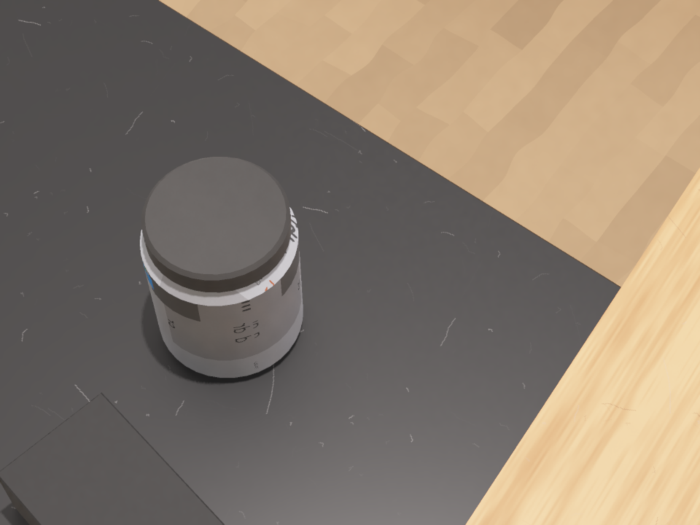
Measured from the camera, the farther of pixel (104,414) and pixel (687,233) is pixel (687,233).
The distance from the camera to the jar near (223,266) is 0.61 meters.
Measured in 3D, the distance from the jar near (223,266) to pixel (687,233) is 0.28 meters.
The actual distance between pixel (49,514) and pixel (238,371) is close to 0.12 meters.
